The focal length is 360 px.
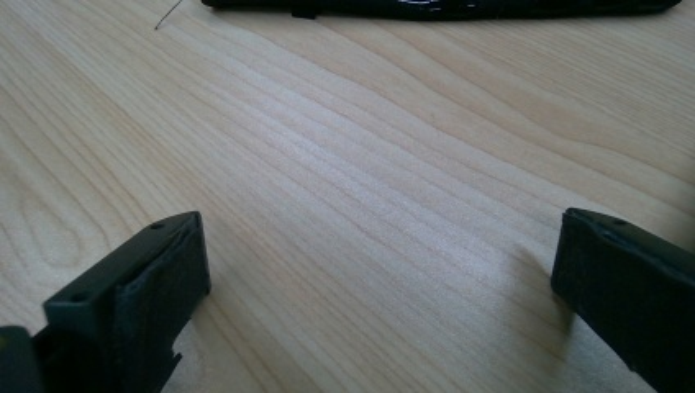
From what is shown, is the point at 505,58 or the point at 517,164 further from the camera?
the point at 505,58

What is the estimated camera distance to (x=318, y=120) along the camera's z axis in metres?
0.12

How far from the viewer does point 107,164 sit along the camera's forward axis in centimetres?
11.4

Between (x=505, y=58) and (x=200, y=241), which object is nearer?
(x=200, y=241)

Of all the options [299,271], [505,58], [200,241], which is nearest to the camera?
[200,241]

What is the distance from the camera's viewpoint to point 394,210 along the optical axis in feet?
0.35

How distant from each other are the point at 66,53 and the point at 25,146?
4.3cm

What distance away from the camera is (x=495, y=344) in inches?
3.56

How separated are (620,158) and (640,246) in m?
0.06

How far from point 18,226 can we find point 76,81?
5.8 cm

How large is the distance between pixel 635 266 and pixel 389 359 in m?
0.06

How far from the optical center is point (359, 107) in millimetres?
125

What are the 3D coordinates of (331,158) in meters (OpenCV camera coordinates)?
(-0.005, -0.013, 0.115)

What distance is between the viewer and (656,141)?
0.12 m

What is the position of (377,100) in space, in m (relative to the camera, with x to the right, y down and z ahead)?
(0.011, -0.034, 0.126)

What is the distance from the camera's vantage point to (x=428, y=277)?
3.86 inches

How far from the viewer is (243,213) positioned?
0.11 meters

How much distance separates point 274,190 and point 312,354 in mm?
48

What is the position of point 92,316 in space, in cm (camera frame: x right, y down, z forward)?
(-3.5, 1.6, 4.8)

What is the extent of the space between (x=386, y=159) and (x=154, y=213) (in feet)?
0.24

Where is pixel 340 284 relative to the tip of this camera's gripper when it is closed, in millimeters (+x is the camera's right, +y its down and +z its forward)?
(-11, 15, -15)

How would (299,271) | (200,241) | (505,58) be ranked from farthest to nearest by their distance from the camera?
(505,58) > (299,271) > (200,241)

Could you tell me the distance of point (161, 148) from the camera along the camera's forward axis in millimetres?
117

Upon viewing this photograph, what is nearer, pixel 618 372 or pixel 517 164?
pixel 618 372

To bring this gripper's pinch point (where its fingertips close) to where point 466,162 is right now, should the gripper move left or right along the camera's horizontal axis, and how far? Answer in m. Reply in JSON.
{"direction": "right", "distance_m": 0.030}

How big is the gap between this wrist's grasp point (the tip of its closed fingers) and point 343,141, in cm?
2.9

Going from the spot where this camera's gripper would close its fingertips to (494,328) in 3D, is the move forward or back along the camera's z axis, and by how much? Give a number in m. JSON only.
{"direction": "back", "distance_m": 0.020}
